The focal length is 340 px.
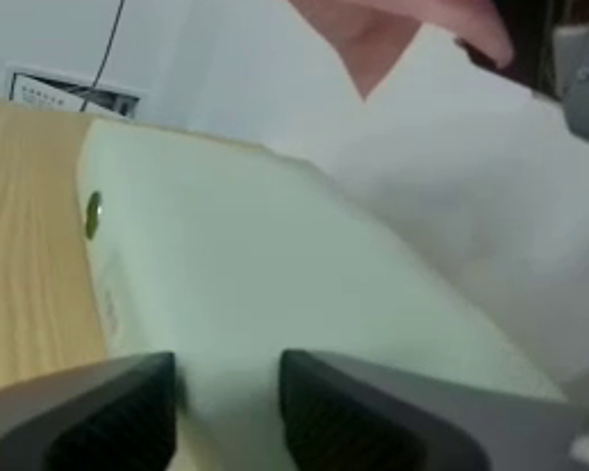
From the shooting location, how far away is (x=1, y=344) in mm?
123

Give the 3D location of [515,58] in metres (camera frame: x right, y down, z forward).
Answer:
(0.106, -0.077, 0.139)

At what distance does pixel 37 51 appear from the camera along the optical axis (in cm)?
49.1

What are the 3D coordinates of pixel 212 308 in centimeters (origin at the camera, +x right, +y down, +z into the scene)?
(-2.9, 2.7, 12.3)

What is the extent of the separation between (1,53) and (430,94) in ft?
2.451

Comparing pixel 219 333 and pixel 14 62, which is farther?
pixel 14 62

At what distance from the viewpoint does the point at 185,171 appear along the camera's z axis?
179 mm

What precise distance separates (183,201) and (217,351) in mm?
73

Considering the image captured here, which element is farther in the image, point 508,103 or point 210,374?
point 508,103

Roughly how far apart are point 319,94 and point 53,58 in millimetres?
535

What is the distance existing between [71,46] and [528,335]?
0.845 metres

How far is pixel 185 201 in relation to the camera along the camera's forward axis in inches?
6.09

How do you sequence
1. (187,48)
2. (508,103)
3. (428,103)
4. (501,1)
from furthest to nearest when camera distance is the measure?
(187,48) → (428,103) → (508,103) → (501,1)

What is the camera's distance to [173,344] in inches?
4.36

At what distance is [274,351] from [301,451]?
0.035 metres

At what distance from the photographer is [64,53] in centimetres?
52.5

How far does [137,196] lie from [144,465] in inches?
4.33

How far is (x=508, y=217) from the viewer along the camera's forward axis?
33.4 centimetres

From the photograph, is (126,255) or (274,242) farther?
(274,242)

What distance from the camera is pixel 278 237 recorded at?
6.28 inches

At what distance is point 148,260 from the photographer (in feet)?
0.419

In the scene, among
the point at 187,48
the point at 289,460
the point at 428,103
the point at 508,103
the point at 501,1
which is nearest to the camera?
the point at 289,460

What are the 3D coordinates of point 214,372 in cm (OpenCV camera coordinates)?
(-2.5, 4.6, 11.0)
